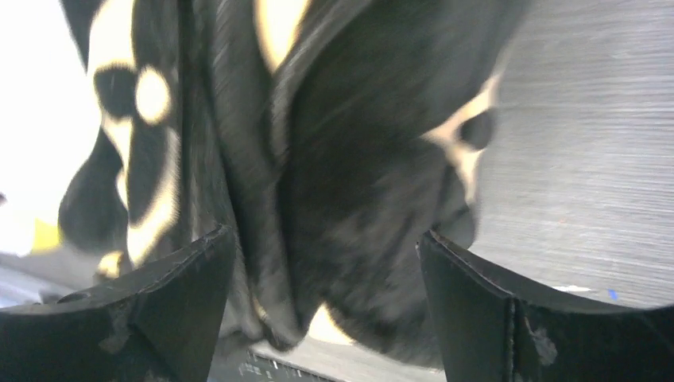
Find the depth of pixel (660, 178). [centimetres]
22.3 centimetres

Which has the larger depth value, the table at pixel (588, 159) or pixel (378, 185)?
The table at pixel (588, 159)

Is the camera closer to pixel (499, 124) than to pixel (263, 40)? Reply YES or NO.
NO

I'd like the distance from the camera to pixel (265, 86). [centimetres]
18.7 centimetres

Give an estimate of the distance between pixel (499, 124) and the table at pixel (588, 159). [centimetres]
6.3 centimetres

What depth would a depth sensor at the camera report for pixel (663, 135) (centimetres)?
21.8 centimetres

how far is pixel (263, 40) from pixel (663, 135) in real life
[centimetres]
25.4 centimetres

